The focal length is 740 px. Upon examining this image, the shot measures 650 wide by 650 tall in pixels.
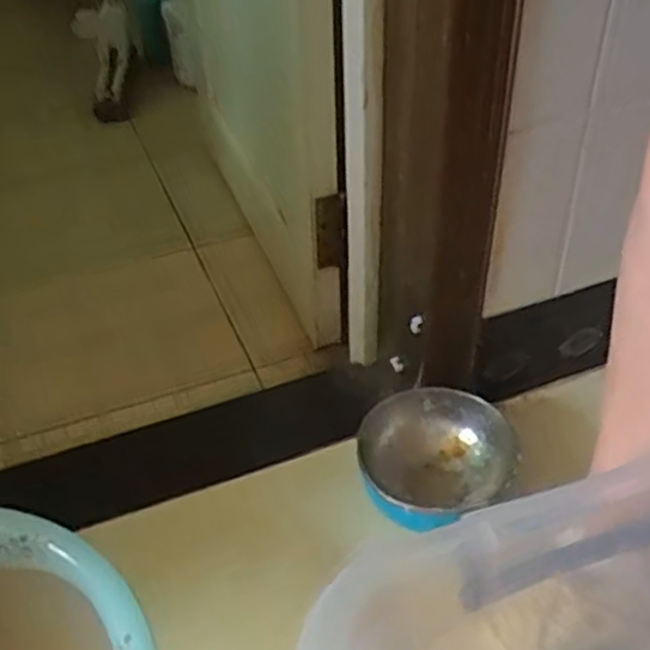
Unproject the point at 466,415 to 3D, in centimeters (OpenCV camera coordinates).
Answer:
(13.9, 8.9, 72.9)

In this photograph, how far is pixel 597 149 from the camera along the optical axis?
0.67 m

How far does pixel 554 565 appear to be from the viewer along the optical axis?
0.40m

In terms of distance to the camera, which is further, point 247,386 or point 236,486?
point 247,386

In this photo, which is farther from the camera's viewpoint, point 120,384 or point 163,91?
point 163,91

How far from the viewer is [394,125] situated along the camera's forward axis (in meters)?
0.67

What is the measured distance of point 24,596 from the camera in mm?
609

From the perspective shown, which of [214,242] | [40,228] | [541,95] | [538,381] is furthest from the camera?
[40,228]

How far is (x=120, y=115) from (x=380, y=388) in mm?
921

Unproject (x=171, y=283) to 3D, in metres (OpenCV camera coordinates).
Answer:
(-0.210, -0.057, 1.024)

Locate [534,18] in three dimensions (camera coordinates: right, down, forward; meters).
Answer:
(0.160, -0.233, 0.566)

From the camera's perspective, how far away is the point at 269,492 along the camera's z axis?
0.74 meters

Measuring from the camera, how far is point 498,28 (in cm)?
55.9

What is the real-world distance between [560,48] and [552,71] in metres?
0.02

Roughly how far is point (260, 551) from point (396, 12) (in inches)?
19.47

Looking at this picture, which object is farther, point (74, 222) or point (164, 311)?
point (74, 222)

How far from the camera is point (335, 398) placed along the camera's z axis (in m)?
0.85

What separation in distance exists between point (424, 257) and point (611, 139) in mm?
200

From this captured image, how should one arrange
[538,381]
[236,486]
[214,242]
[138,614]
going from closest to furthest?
[138,614] → [236,486] → [538,381] → [214,242]

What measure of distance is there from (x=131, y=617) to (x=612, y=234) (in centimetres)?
56.4

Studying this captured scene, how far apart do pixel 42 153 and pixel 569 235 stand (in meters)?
0.95

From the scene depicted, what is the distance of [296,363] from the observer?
2.928ft

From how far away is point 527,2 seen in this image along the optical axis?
555mm
